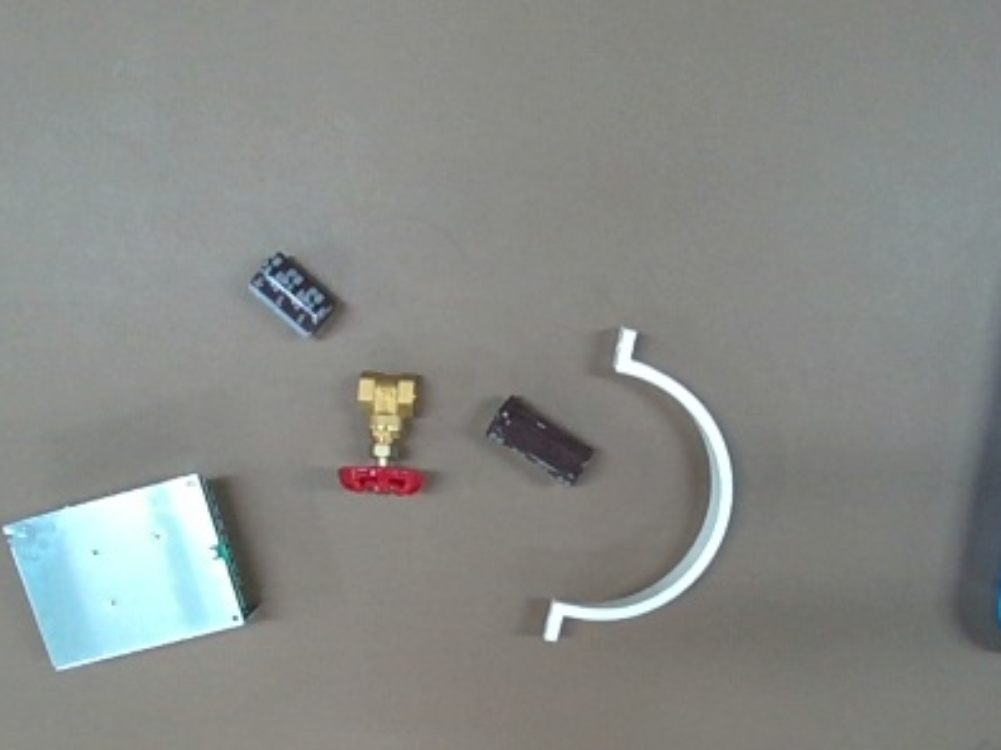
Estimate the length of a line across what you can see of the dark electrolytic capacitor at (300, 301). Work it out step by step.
Physical span ~ 4.9 cm
Edges: (262, 267), (324, 323)
Apparent span = sqrt((324 - 262)**2 + (323 - 267)**2) = 84 px
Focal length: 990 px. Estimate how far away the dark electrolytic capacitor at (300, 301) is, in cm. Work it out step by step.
Depth = focal length * physical span / apparent span = 990 * 4.9 / 84 = 57.8 cm
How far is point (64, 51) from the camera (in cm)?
58.7
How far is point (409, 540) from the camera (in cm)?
63.5
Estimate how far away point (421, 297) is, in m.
0.606
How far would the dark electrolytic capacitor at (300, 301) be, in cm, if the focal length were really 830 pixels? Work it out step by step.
Depth = focal length * physical span / apparent span = 830 * 4.9 / 84 = 48.4 cm
